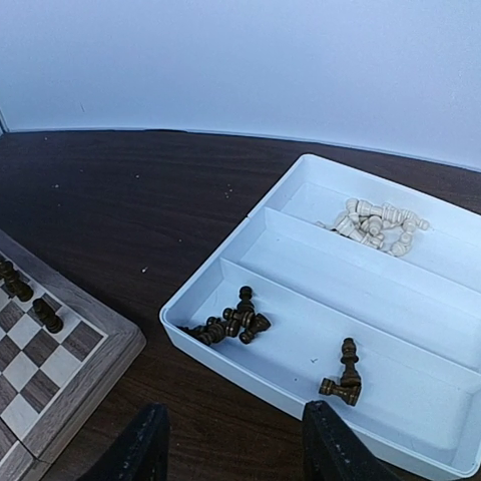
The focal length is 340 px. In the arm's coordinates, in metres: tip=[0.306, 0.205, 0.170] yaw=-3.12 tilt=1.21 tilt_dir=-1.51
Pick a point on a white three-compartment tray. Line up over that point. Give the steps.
White three-compartment tray: at (424, 315)
Going straight down, the gripper lands at: (257, 473)
Gap right in the image ≈ 0.163 m
Gap up in the image ≈ 0.121 m
Image right, in the arm's axes = (cos(yaw), sin(yaw)) = (cos(-3.12), sin(-3.12)) = (-1.000, -0.022)
Image up, in the arm's axes = (-sin(yaw), cos(yaw)) = (0.022, -1.000)
Move = gap right · image right + gap up · image up = 0.163 · (-1.000, -0.022) + 0.121 · (0.022, -1.000) = (-0.160, -0.125) m
New position = tip + move = (0.306, 0.205) + (-0.160, -0.125) = (0.146, 0.080) m
Distance to move = √((-0.160)² + (-0.125)²) = 0.203 m
Lined up before the move (within 0.02 m)? 0.203 ≥ 0.02, so no
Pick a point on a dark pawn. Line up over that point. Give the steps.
Dark pawn: at (46, 315)
Going straight down, the gripper lands at: (257, 473)
Gap right in the image ≈ -0.171 m
Gap up in the image ≈ 0.111 m
Image right, in the arm's axes = (cos(yaw), sin(yaw)) = (cos(-3.12), sin(-3.12)) = (-1.000, -0.022)
Image up, in the arm's axes = (-sin(yaw), cos(yaw)) = (0.022, -1.000)
Move = gap right · image right + gap up · image up = -0.171 · (-1.000, -0.022) + 0.111 · (0.022, -1.000) = (0.173, -0.107) m
New position = tip + move = (0.306, 0.205) + (0.173, -0.107) = (0.479, 0.098) m
Distance to move = √(0.173² + (-0.107)²) = 0.203 m
Lined up before the move (within 0.02 m)? 0.203 ≥ 0.02, so no
